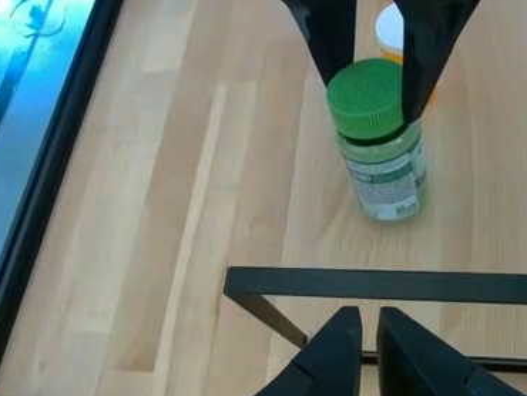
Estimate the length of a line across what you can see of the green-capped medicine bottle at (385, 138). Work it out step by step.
Physical size ≈ 4.3 cm
Endpoints: (342, 152), (418, 128)
Size in the image = √((418 - 342)² + (152 - 128)²) = 80 px
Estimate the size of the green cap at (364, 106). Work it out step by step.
Physical size ≈ 4.2 cm
Endpoints: (363, 60), (365, 138)
Size in the image = √((365 - 363)² + (138 - 60)²) = 78 px
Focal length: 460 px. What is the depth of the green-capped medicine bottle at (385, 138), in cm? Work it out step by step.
Depth = focal length · physical size / size in the image = 460 · 4.3 / 80 = 24.7 cm
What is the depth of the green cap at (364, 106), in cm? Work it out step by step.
Depth = focal length · physical size / size in the image = 460 · 4.2 / 78 = 24.8 cm
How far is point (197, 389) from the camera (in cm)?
35.4
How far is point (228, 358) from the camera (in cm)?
35.9
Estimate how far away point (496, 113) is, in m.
0.345
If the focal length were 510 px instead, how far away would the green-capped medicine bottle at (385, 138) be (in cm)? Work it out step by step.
Depth = focal length · physical size / size in the image = 510 · 4.3 / 80 = 27.4 cm
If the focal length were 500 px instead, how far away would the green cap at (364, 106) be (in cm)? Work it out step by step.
Depth = focal length · physical size / size in the image = 500 · 4.2 / 78 = 26.9 cm
